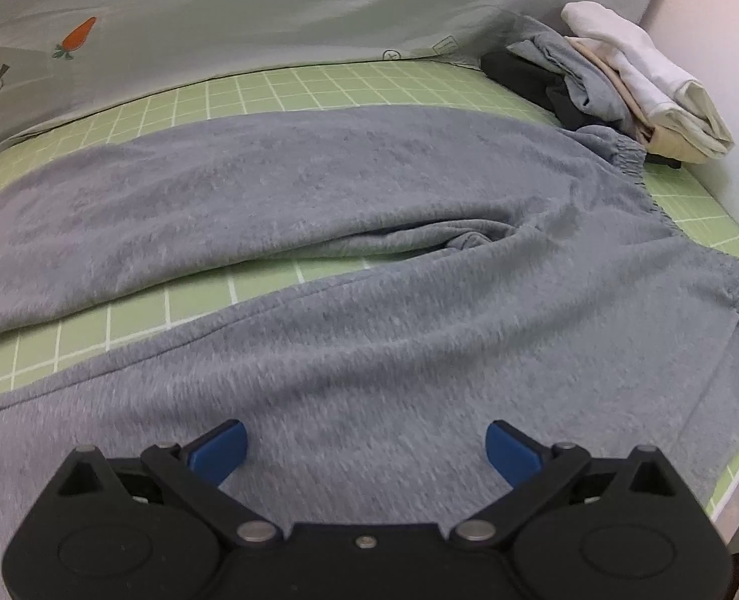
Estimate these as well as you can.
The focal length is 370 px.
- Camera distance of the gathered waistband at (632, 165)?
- It's 12.6 in away.
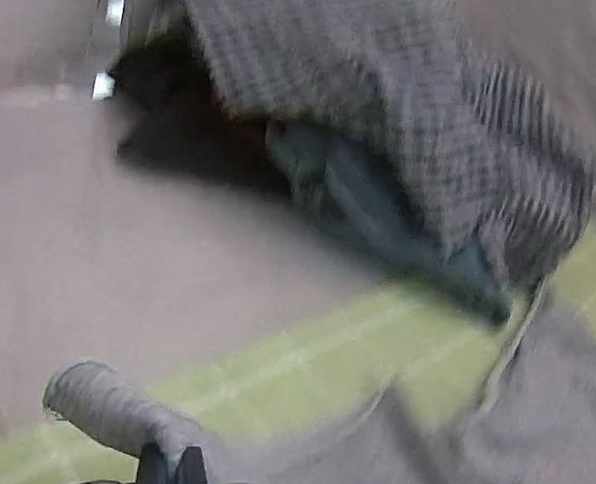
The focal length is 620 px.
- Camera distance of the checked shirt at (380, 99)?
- It's 14.3 in away.
